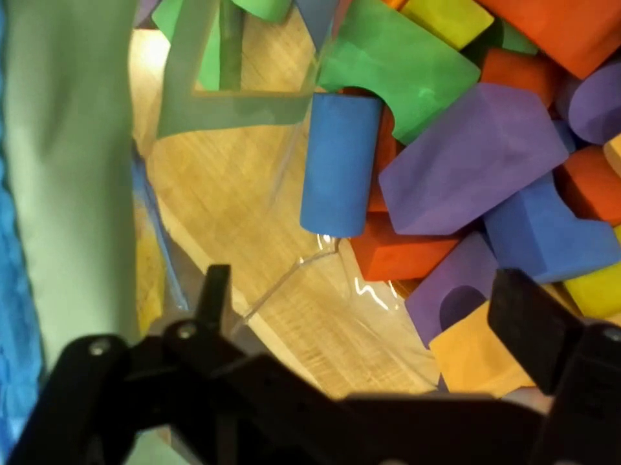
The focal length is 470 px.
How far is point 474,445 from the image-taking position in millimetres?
85

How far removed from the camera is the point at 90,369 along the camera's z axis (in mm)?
95

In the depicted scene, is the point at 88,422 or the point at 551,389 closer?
the point at 88,422

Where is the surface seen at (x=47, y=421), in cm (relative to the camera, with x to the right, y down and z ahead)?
(-4.7, 3.4, 8.1)

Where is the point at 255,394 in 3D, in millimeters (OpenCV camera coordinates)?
(-10, 29, 85)

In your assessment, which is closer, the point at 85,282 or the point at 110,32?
the point at 110,32

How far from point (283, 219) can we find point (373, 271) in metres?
0.107

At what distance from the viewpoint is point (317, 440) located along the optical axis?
0.074 metres

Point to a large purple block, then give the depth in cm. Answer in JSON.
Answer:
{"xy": [472, 157], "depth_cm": 20.9}

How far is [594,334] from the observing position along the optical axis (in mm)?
121

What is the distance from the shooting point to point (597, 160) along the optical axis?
0.238 meters

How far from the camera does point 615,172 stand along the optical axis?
234 millimetres

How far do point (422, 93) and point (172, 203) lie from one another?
0.248 metres

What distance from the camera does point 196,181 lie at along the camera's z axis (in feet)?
1.285

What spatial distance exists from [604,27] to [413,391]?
0.976 feet

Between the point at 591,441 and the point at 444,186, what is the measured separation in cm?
15.8

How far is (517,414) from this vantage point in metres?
0.094

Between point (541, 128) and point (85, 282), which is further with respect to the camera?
point (541, 128)
